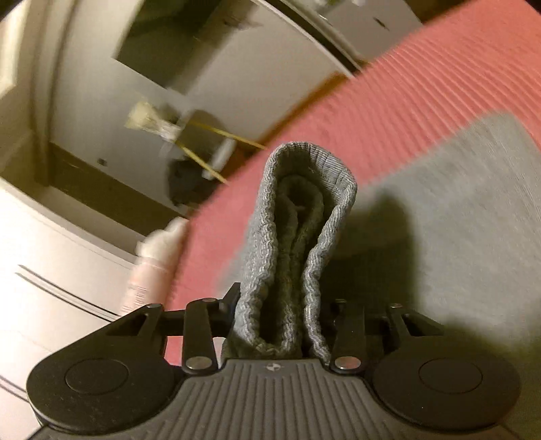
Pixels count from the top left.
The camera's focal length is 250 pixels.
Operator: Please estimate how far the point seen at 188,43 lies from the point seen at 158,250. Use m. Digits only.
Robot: 1.50
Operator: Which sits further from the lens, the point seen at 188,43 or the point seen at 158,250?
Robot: point seen at 188,43
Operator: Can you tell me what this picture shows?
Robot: A black gripper is holding up a bunched piece of dark grey fabric above a reddish surface with more grey cloth on it, in a tilted view of a room.
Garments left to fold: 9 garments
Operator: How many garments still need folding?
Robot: 9 garments
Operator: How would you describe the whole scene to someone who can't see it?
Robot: The view is tilted, with a reddish surface and grey cloth lying across it. In front, two dark gripper fingers pinch a crumpled piece of grey fabric. The room behind is blurry, with pale areas and dark shapes.
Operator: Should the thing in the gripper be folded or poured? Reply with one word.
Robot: Folded
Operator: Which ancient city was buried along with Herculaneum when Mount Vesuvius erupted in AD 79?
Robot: Pompeii was buried in that eruption.
